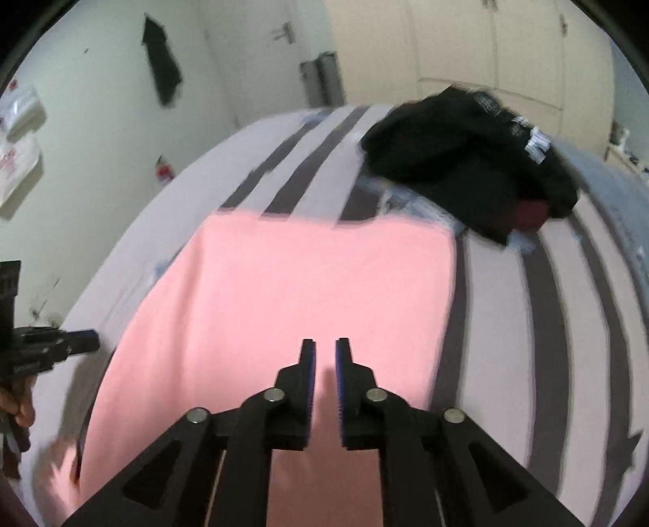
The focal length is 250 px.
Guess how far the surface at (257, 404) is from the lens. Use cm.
7.2 cm.

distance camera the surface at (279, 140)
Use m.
0.505 m.

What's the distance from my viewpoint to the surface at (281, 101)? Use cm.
162.3 cm.

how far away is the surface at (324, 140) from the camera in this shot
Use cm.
44.7 cm.

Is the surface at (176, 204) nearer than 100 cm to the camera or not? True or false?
True.

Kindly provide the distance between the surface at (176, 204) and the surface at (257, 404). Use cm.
48.2 cm.

